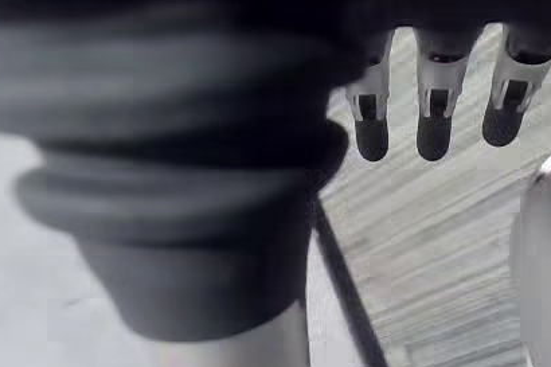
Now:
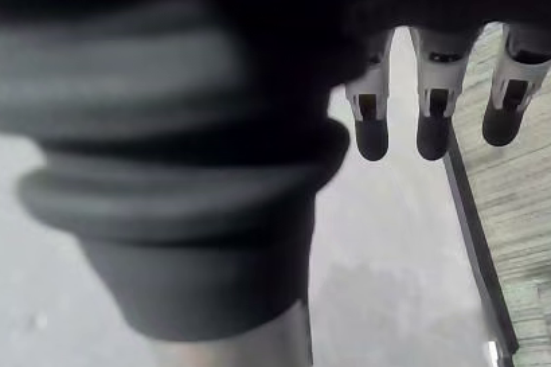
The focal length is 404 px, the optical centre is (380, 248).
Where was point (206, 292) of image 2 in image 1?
on the gripper
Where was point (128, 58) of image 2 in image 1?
on the gripper
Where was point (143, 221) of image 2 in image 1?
on the gripper
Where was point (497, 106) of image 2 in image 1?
on the gripper
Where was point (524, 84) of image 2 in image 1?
on the gripper
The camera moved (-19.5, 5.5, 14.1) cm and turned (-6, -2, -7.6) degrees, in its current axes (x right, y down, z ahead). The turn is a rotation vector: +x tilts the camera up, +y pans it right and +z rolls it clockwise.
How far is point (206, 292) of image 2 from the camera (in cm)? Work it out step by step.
Same point in image 1: it moves with the camera, so can't triangulate
Depth by eye ≈ 5.3 cm
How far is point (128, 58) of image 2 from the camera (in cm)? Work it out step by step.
Same point in image 1: it moves with the camera, so can't triangulate
Depth by eye ≈ 3.8 cm
